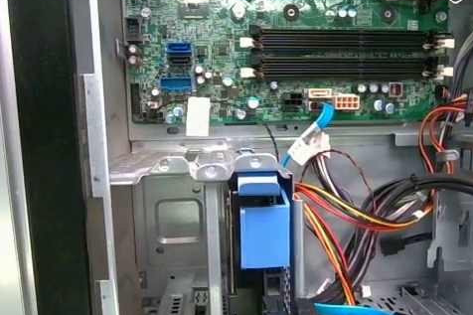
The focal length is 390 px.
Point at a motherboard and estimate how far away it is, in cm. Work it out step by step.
Location: (263, 18)
Endpoints: (125, 22), (446, 22)
Size in the image = 446 − 125 = 321 px
Actual size ≈ 24.4 cm
Distance from the camera = focal length × actual size ÷ size in the image = 390 × 24.4 ÷ 321 = 29.6 cm
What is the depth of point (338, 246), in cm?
25.7
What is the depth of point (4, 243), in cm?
13.6
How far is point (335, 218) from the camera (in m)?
0.329
